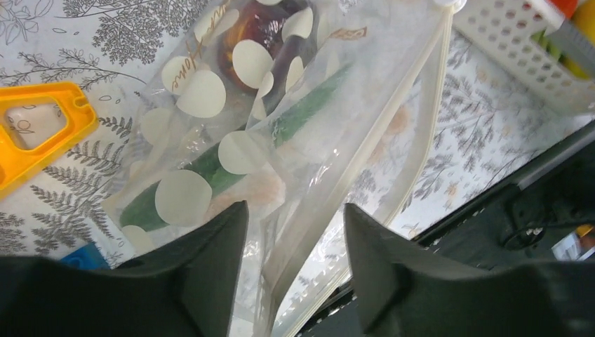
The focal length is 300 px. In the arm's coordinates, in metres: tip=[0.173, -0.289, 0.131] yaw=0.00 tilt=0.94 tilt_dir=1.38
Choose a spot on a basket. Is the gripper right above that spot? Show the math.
Basket: at (499, 24)
Where the gripper would land: (260, 198)
Error right in the image ~ 0.214 m
Error up in the image ~ 0.163 m
Image right, in the arm's axes = (cos(yaw), sin(yaw)) = (cos(0.00), sin(0.00)) = (1.000, 0.000)
Image up, in the arm's axes = (-sin(yaw), cos(yaw)) = (0.000, 1.000)
Move = error right * image right + error up * image up = 0.214 * (1.000, 0.000) + 0.163 * (0.000, 1.000) = (0.214, 0.163) m
Target = tip + move = (0.173, -0.289) + (0.214, 0.163) = (0.387, -0.126) m
Distance to move = sqrt(0.214**2 + 0.163**2) = 0.269 m
Lined up (within 0.02 m)? 0.269 >= 0.02, so no
